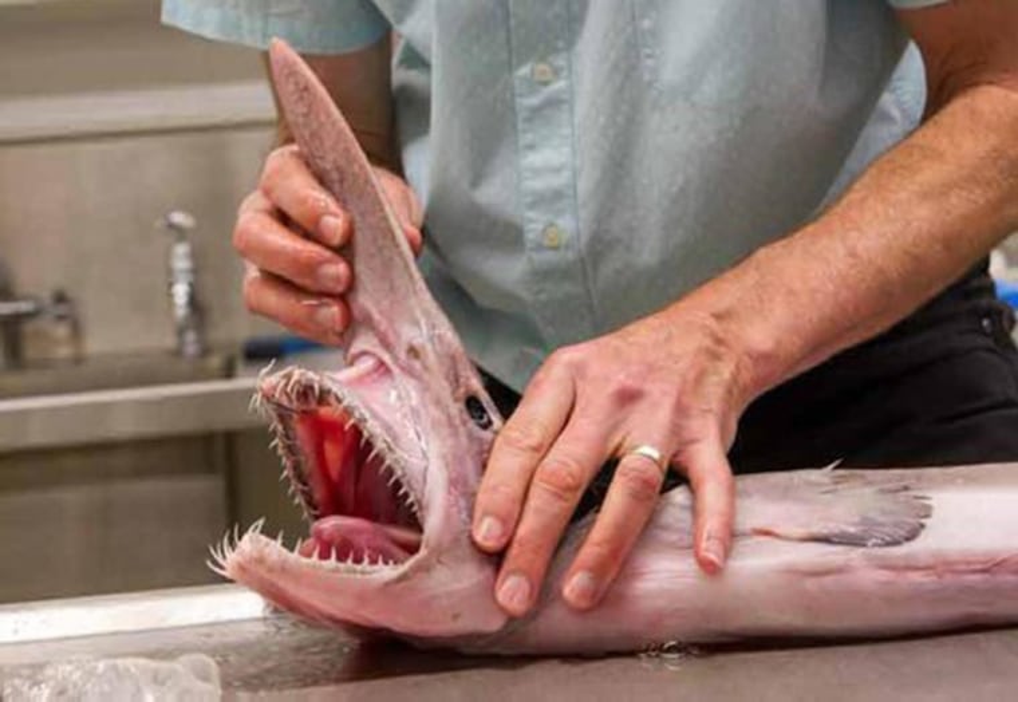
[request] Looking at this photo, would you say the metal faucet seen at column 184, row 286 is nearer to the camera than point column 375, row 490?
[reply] Nope.
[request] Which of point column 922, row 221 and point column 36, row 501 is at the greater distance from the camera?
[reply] Point column 36, row 501.
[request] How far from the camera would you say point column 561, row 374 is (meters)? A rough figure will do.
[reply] 1.3 metres.
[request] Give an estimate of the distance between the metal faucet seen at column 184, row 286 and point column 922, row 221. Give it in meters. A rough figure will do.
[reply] 1.5 metres.
